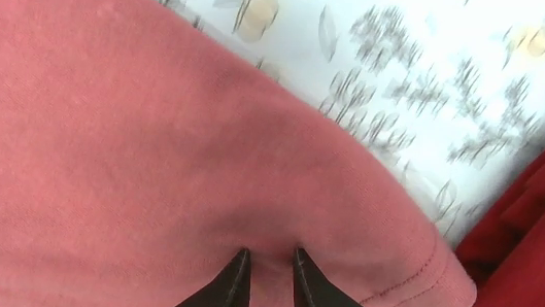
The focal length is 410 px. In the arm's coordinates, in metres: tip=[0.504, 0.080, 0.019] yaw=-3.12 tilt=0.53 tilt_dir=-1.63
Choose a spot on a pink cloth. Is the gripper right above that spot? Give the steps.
Pink cloth: at (120, 154)
Spot straight below the gripper: (270, 257)
Offset right in the image: about -0.049 m
Offset up in the image: about 0.040 m
Image right, in the arm's axes = (cos(yaw), sin(yaw)) = (cos(-3.12), sin(-3.12)) = (-1.000, -0.022)
Image up, in the arm's axes = (-sin(yaw), cos(yaw)) = (0.022, -1.000)
Move = offset right * image right + offset up * image up = -0.049 * (-1.000, -0.022) + 0.040 * (0.022, -1.000) = (0.050, -0.039) m
Target = tip + move = (0.504, 0.080) + (0.050, -0.039) = (0.554, 0.041) m
Length of the move = sqrt(0.050^2 + (-0.039)^2) = 0.063 m
Lined up (within 0.02 m)? 0.063 >= 0.02, so no
